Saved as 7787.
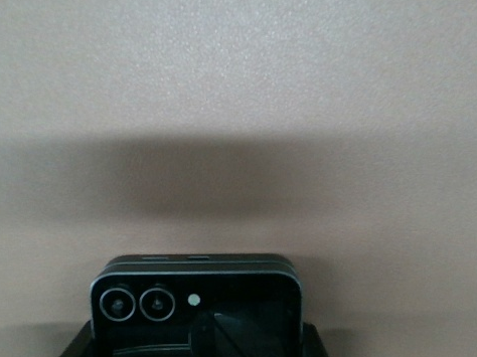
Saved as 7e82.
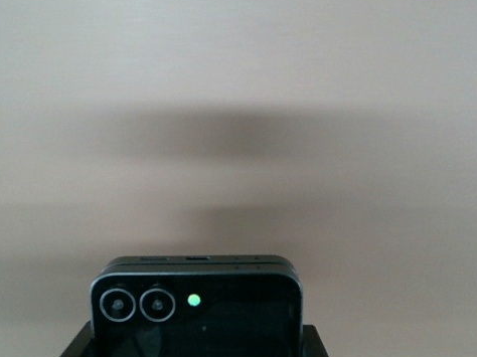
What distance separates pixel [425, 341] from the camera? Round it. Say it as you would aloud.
twelve inches
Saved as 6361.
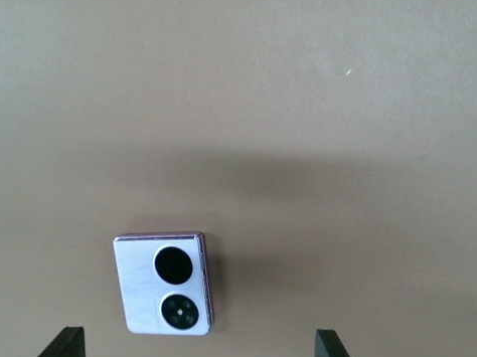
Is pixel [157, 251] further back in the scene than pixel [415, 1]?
yes
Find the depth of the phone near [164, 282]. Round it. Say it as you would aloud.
twelve inches
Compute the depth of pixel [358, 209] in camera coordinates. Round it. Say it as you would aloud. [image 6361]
eleven inches
